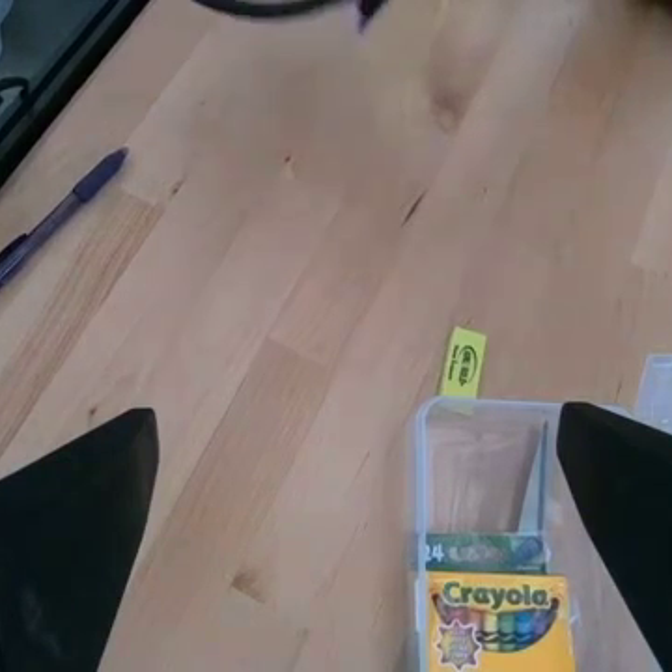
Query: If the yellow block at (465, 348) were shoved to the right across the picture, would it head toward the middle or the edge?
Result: the edge
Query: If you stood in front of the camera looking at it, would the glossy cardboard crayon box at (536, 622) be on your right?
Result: no
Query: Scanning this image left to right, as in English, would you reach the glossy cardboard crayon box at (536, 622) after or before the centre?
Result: after
